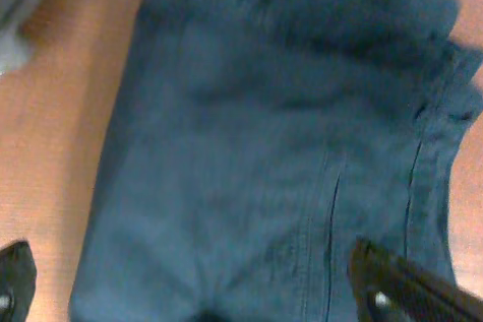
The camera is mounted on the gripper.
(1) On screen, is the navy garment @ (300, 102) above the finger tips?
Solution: Yes.
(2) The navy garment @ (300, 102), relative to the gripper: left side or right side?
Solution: Right.
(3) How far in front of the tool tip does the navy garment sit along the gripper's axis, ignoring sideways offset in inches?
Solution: ~5.0 inches.
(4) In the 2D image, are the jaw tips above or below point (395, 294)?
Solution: Above.
